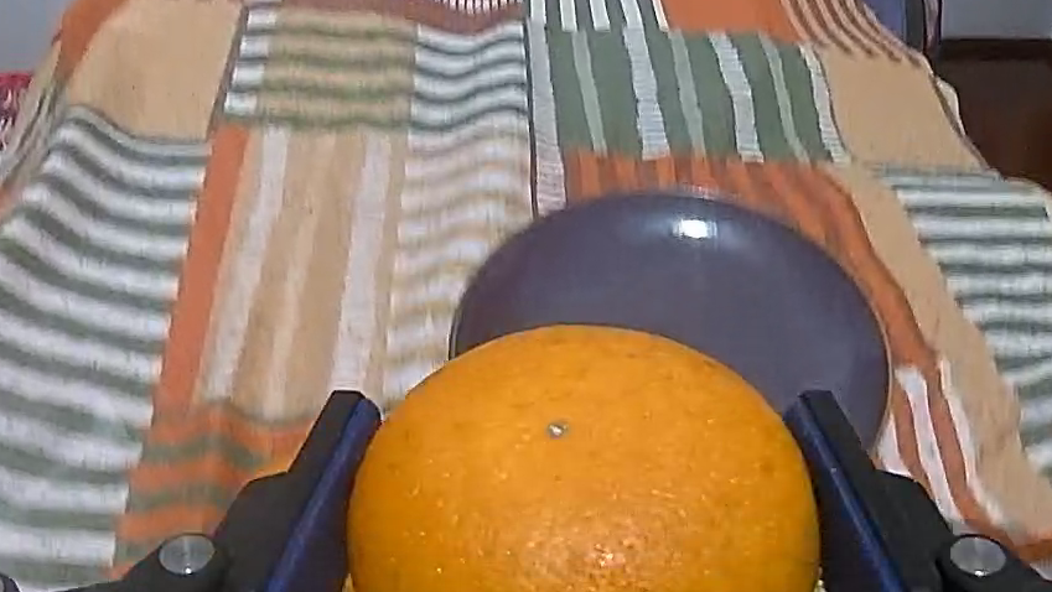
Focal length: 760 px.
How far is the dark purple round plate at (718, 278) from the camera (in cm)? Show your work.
Actual size ≈ 18.7 cm
Opposite edges: (489, 256), (881, 336)
Apparent size = sqrt((881 - 489)^2 + (336 - 256)^2) = 400 px
Distance from the camera = focal length * actual size / apparent size = 760 * 18.7 / 400 = 35.5 cm
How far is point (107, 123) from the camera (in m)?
0.371
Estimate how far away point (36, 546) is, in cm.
22.2
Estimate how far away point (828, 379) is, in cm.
32.2
